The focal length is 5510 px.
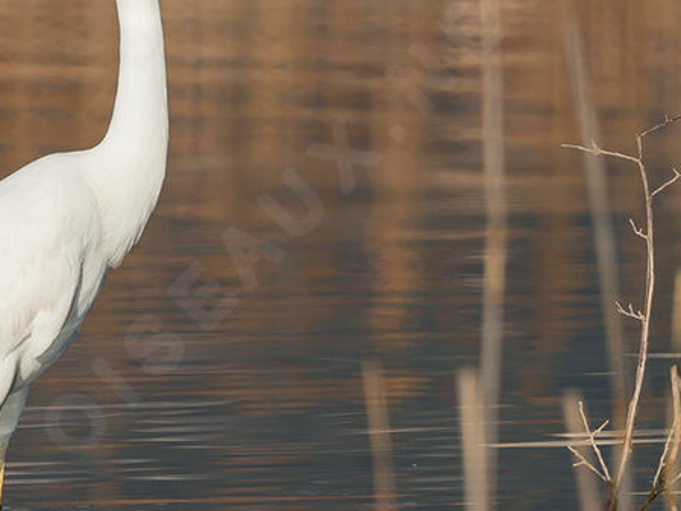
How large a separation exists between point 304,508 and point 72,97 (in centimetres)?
1548

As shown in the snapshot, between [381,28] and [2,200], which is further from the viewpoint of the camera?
[381,28]

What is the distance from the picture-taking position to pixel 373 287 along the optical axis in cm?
2179

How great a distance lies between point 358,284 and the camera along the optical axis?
21.9m

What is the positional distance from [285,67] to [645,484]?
16573 millimetres

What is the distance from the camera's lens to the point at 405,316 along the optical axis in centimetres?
2065

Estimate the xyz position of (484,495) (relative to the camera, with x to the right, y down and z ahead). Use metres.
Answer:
(0.27, 0.45, 10.25)

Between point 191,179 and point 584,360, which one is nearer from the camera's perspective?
point 584,360

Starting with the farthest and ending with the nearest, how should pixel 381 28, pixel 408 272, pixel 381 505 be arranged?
1. pixel 381 28
2. pixel 408 272
3. pixel 381 505

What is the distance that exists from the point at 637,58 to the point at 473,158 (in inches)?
182

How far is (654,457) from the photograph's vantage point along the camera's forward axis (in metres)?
16.3

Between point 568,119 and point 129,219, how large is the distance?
12.0 m

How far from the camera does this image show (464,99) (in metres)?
31.2

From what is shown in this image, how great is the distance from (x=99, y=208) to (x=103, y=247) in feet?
0.57

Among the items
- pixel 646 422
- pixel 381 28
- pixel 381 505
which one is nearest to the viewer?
pixel 381 505

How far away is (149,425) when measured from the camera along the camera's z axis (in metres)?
17.6

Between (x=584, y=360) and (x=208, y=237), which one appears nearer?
(x=584, y=360)

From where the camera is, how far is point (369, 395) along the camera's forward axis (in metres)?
15.8

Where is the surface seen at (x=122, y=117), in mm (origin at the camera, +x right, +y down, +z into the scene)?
(-675, -427, 17023)

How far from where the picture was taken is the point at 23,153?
27672 mm

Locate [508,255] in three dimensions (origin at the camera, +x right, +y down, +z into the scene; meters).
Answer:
(0.69, 0.00, 22.70)

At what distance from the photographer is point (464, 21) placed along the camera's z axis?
1394 inches

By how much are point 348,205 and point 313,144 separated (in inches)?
84.1
